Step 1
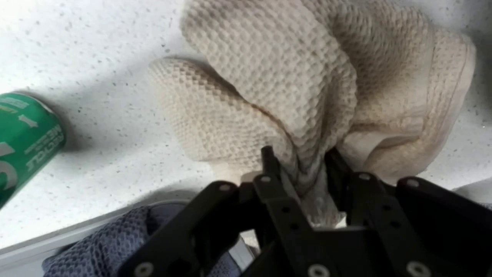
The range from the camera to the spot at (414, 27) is 16.3 centimetres.
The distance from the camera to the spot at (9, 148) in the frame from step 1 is 17.0 centimetres.
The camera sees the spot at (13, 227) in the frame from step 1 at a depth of 27.7 centimetres.
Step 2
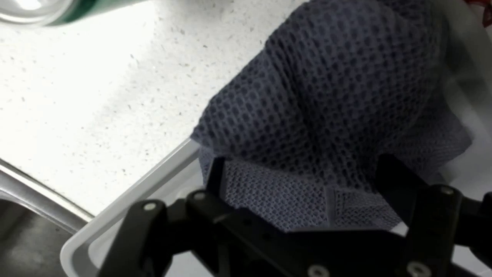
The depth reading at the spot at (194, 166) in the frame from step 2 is 23.0 centimetres.
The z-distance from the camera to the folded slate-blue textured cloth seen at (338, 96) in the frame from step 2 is 13.3 centimetres.
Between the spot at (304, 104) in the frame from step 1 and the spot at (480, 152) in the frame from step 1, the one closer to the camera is the spot at (304, 104) in the frame from step 1.
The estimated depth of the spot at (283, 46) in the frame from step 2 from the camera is 12.8 centimetres.
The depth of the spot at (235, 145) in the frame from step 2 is 13.3 centimetres.
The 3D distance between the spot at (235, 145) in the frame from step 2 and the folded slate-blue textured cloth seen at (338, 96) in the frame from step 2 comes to 5.4 centimetres.
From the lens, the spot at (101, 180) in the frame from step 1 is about 25.1 centimetres away.
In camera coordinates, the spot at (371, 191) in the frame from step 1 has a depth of 11.2 centimetres.
